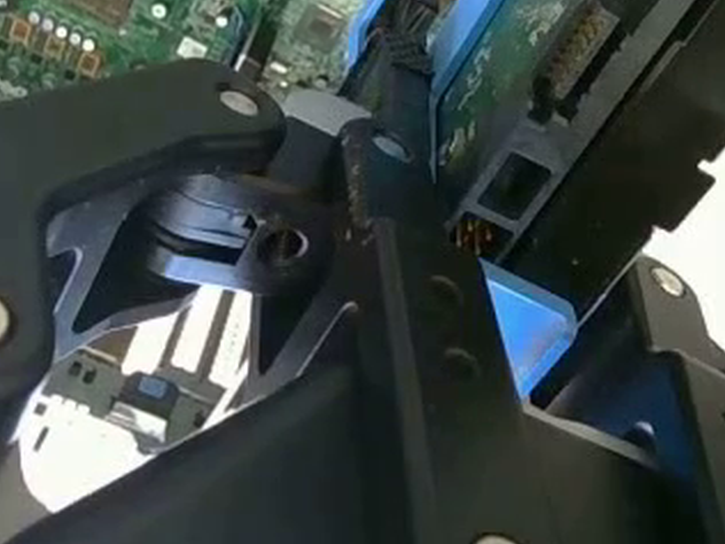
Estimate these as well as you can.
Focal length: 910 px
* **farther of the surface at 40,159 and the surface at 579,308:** the surface at 579,308
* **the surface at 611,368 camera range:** 11 cm
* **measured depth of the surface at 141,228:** 10 cm
